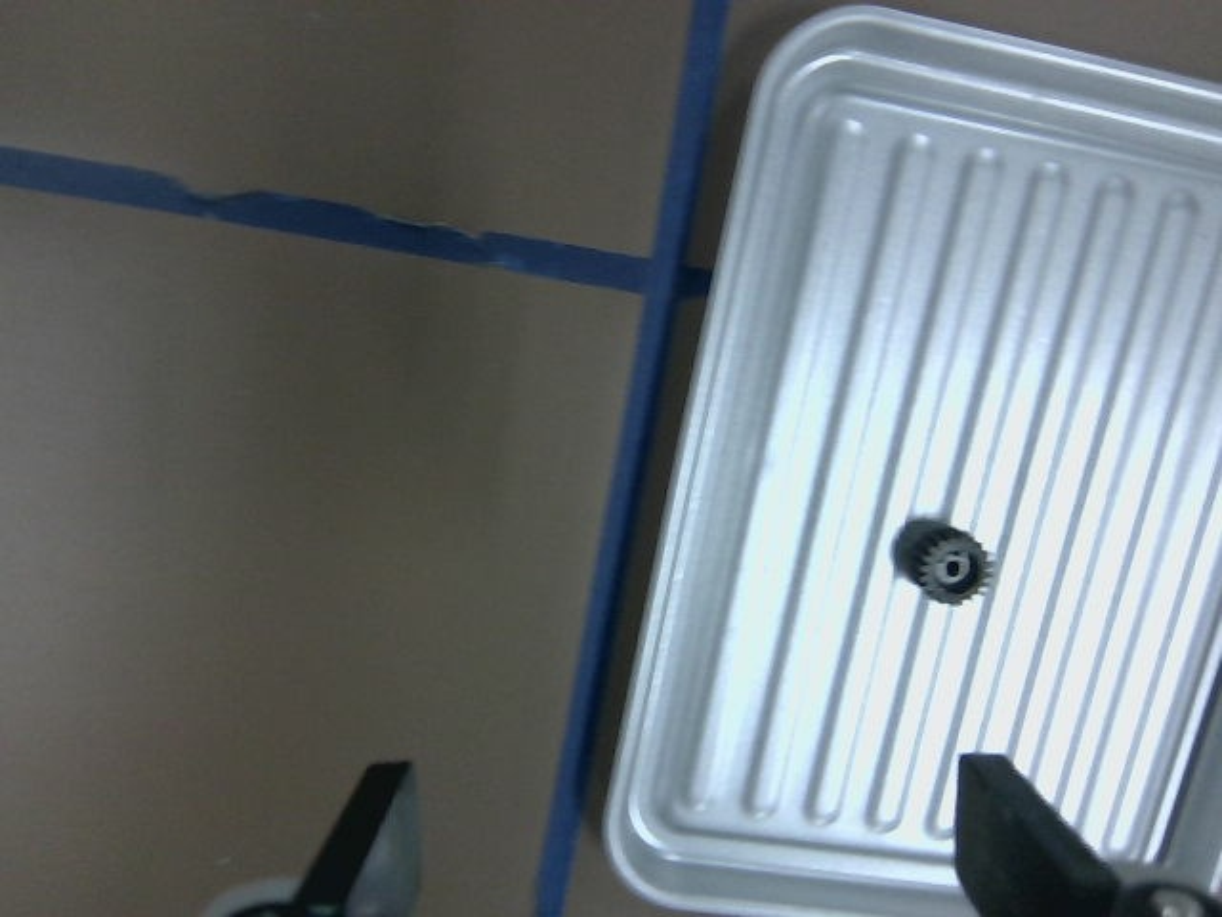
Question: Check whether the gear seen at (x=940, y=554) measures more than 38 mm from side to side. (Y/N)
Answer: N

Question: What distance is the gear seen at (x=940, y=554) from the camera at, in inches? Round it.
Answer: It's roughly 10 in from the lens.

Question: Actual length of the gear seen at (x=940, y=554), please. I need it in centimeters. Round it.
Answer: 3 cm.

